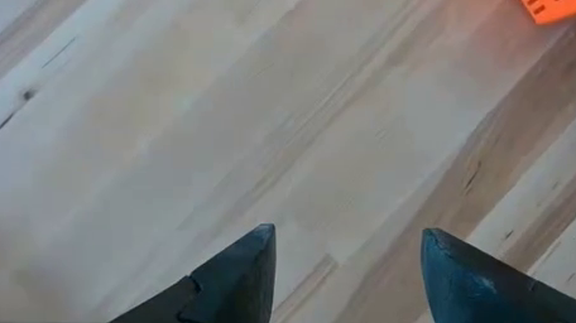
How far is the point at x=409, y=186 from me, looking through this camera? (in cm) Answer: 24.9cm
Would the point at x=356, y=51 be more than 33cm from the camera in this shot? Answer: no
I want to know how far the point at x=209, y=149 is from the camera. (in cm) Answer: 24.9cm
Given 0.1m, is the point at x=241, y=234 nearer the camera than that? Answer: no
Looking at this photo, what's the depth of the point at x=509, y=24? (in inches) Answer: 10.2in
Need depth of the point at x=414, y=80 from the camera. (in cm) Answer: 25.4cm
